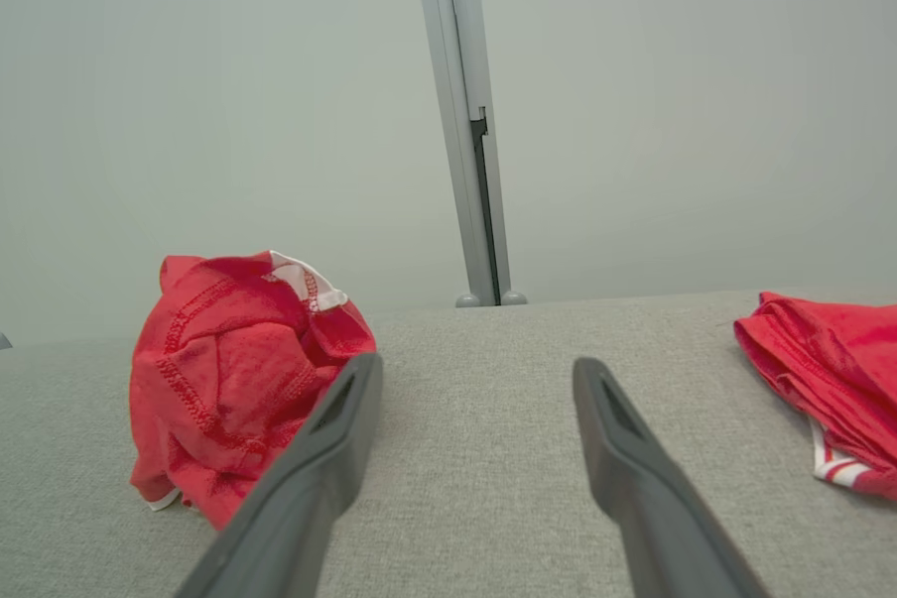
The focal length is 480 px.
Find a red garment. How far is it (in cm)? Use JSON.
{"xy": [244, 351], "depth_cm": 20.7}
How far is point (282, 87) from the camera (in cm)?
62.4
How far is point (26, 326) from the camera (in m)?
0.913
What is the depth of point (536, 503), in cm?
23.0
